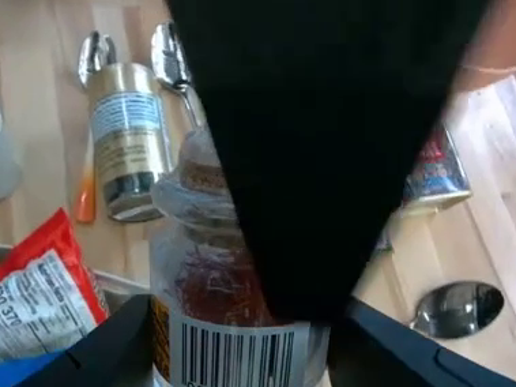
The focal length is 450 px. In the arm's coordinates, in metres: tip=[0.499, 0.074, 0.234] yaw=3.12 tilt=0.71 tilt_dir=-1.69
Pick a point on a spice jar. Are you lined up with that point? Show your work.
Spice jar: at (238, 359)
Going straight down, the gripper lands at: (247, 318)
Error right in the image ≈ -0.006 m
Error up in the image ≈ -0.012 m
Image right, in the arm's axes = (cos(yaw), sin(yaw)) = (cos(3.12), sin(3.12)) = (-1.000, 0.022)
Image up, in the arm's axes = (-sin(yaw), cos(yaw)) = (-0.022, -1.000)
Move = error right × image right + error up × image up = -0.006 × (-1.000, 0.022) + (-0.012) × (-0.022, -1.000) = (0.006, 0.012) m
New position = tip + move = (0.499, 0.074) + (0.006, 0.012) = (0.505, 0.086) m
Distance to move = √(0.006² + 0.012²) = 0.013 m
Lined up (within 0.02 m)? 0.013 < 0.02, so yes
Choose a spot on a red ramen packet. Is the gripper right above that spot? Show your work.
Red ramen packet: at (14, 311)
Going straight down, the gripper lands at: (247, 318)
Error right in the image ≈ -0.100 m
Error up in the image ≈ 0.025 m
Image right, in the arm's axes = (cos(yaw), sin(yaw)) = (cos(3.12), sin(3.12)) = (-1.000, 0.022)
Image up, in the arm's axes = (-sin(yaw), cos(yaw)) = (-0.022, -1.000)
Move = error right × image right + error up × image up = -0.100 × (-1.000, 0.022) + 0.025 × (-0.022, -1.000) = (0.099, -0.027) m
New position = tip + move = (0.499, 0.074) + (0.099, -0.027) = (0.598, 0.047) m
Distance to move = √(0.099² + (-0.027)²) = 0.103 m
Lined up (within 0.02 m)? 0.103 ≥ 0.02, so no
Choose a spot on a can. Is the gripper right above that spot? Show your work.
Can: at (130, 130)
Going straight down, the gripper lands at: (247, 318)
Error right in the image ≈ -0.051 m
Error up in the image ≈ 0.166 m
Image right, in the arm's axes = (cos(yaw), sin(yaw)) = (cos(3.12), sin(3.12)) = (-1.000, 0.022)
Image up, in the arm's axes = (-sin(yaw), cos(yaw)) = (-0.022, -1.000)
Move = error right × image right + error up × image up = -0.051 × (-1.000, 0.022) + 0.166 × (-0.022, -1.000) = (0.047, -0.167) m
New position = tip + move = (0.499, 0.074) + (0.047, -0.167) = (0.546, -0.093) m
Distance to move = √(0.047² + (-0.167)²) = 0.173 m
Lined up (within 0.02 m)? 0.173 ≥ 0.02, so no
